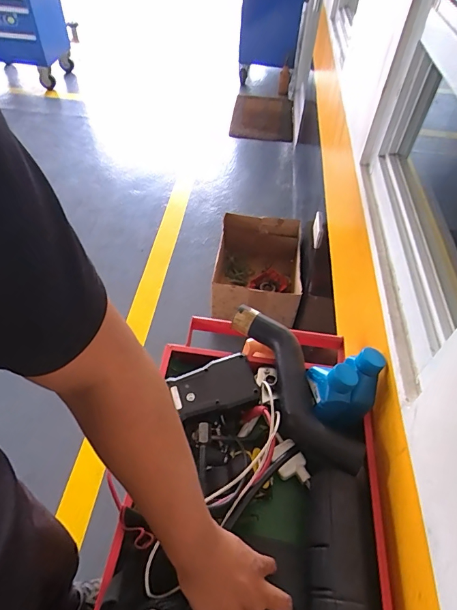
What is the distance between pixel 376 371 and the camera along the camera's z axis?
572 mm

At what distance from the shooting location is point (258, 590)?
0.420m

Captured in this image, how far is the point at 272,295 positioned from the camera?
1470 mm

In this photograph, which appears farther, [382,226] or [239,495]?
[382,226]

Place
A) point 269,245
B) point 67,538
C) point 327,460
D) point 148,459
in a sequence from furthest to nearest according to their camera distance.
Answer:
point 269,245, point 67,538, point 327,460, point 148,459

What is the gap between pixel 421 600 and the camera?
420 mm

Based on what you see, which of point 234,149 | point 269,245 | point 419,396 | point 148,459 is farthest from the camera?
point 234,149

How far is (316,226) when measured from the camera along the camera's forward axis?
4.202 feet

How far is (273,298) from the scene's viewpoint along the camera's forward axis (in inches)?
57.90

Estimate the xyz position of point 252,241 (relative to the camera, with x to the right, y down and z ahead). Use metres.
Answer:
(0.109, -0.293, 1.816)

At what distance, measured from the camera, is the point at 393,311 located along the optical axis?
1.968 ft

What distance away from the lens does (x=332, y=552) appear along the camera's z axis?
47.9 cm

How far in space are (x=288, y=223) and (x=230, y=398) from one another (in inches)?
50.16

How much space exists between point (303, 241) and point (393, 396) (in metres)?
1.105

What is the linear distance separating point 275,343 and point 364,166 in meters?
0.458

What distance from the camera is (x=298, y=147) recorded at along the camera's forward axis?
2.526 m

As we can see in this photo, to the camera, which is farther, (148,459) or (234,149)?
(234,149)

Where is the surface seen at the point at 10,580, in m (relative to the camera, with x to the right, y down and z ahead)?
(-0.321, 0.406, 0.577)

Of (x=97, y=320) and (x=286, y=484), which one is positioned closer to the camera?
(x=97, y=320)

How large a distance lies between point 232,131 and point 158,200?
950mm

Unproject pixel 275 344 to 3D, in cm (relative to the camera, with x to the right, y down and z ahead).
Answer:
(7.7, 6.6, 64.7)

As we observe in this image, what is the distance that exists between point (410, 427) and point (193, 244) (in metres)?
1.670

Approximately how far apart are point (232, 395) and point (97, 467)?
2.822 ft
